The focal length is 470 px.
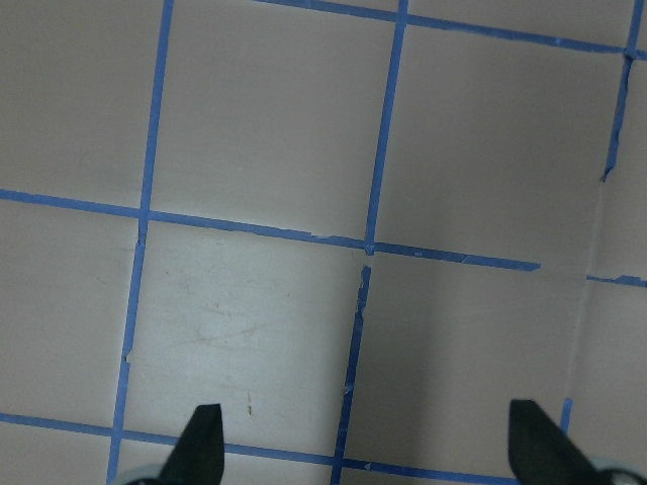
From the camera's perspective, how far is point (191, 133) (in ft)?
1.611

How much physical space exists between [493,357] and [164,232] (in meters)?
0.379

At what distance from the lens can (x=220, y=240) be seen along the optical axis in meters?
0.498

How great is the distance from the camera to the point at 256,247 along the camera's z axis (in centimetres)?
49.9

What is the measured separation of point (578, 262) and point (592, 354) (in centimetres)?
10.3

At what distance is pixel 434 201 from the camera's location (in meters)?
0.499

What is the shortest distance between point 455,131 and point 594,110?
0.493 feet

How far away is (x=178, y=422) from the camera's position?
508 mm

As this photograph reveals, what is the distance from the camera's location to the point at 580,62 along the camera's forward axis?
0.493 m

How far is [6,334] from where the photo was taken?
1.639 feet

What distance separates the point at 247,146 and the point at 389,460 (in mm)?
374

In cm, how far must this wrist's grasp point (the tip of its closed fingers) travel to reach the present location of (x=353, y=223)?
34.8

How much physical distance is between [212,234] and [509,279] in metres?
0.321

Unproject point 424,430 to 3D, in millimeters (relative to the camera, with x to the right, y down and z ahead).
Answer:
(107, 204, 513)

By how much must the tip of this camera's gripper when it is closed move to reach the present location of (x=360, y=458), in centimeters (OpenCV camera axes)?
(2.5, 17.7, 35.4)

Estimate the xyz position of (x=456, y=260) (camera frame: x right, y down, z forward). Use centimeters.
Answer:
(14.0, 1.7, 50.3)

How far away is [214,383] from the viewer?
50.6 centimetres

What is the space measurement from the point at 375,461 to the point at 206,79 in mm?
448

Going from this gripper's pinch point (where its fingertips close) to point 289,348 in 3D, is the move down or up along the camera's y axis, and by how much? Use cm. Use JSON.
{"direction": "down", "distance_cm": 5.4}

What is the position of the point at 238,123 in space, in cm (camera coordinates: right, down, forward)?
(-9.2, -12.7, 49.1)

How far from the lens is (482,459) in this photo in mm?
516

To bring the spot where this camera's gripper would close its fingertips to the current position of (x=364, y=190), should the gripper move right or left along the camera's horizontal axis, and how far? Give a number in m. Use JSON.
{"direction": "right", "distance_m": 0.028}
